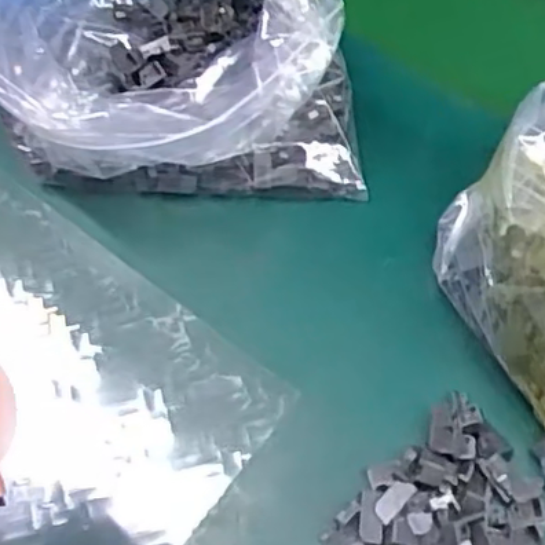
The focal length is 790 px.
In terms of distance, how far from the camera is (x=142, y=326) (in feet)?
1.373

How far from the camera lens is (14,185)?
459 millimetres

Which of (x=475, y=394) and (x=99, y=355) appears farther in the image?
(x=99, y=355)

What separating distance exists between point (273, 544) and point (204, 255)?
0.156 metres

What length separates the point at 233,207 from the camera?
451mm

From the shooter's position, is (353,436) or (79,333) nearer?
(353,436)

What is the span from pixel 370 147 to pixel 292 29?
9.3cm

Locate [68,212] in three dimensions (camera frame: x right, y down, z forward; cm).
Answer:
(-11.2, -3.4, 45.1)

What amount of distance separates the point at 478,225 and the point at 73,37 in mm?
249

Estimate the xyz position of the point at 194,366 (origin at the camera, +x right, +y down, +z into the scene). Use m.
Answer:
(-0.038, 0.046, 0.406)

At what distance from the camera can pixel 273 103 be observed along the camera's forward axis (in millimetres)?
393

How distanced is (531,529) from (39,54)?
0.342 m

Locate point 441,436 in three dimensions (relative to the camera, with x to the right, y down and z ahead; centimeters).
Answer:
(7.6, 7.4, 36.0)

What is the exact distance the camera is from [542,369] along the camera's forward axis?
13.33 inches

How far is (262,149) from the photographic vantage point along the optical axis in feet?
1.428

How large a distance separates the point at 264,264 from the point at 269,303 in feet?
0.079

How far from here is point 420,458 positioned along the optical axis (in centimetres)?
35.6

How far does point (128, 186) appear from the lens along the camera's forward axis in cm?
45.5

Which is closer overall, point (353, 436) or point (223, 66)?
point (353, 436)

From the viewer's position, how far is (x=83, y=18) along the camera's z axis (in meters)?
0.464

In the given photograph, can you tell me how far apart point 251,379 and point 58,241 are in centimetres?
13.5
